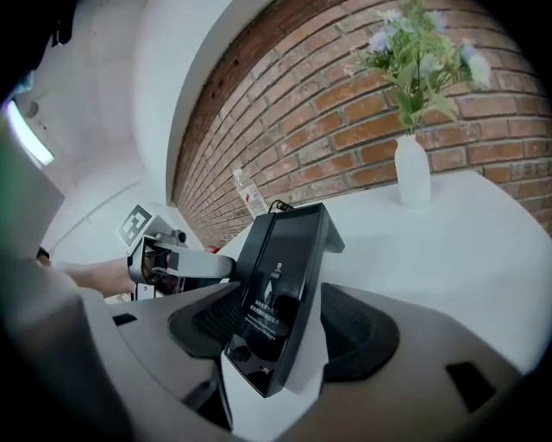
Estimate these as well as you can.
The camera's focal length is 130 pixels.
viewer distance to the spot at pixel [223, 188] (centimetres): 77.0
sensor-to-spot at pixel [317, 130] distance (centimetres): 32.5
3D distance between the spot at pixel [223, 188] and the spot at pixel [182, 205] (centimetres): 144.1
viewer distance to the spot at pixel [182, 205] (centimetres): 170.7
